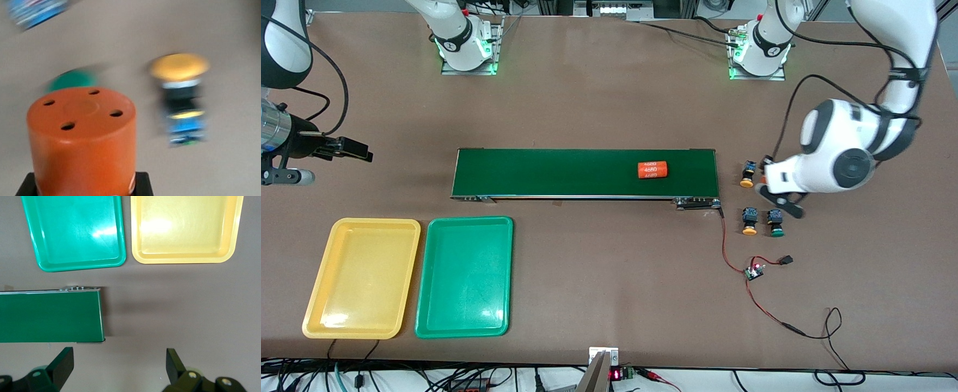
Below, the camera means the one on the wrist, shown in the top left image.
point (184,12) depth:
26.1 centimetres
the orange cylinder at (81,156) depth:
11.0 centimetres
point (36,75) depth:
26.4 centimetres
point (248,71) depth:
30.2 centimetres
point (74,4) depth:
24.1 centimetres
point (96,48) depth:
26.3 centimetres
